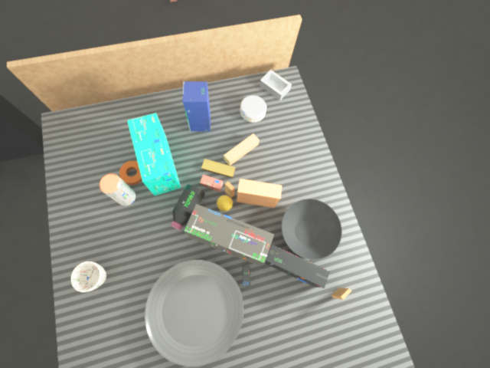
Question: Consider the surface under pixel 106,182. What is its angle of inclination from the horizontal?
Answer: ~0°.

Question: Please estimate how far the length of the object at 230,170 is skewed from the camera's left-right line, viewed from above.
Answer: ~15°.

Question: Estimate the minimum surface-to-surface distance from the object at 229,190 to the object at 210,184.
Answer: ~0.6 in.

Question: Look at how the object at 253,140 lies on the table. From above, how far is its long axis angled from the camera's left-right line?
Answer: ~40°.

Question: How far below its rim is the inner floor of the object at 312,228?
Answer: ~2.3 in.

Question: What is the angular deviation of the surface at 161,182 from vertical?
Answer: ~0°.

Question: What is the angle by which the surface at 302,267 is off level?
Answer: ~0°.

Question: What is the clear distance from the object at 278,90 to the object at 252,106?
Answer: ~2.1 in.

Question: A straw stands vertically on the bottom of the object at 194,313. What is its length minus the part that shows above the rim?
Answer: ~0.9 in.

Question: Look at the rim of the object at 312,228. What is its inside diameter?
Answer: ~6.5 in.

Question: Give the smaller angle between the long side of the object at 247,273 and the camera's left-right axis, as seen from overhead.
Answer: ~89°.

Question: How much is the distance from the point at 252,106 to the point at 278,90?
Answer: ~4.3 in.

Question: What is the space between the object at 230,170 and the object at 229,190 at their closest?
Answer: ~1.5 in.

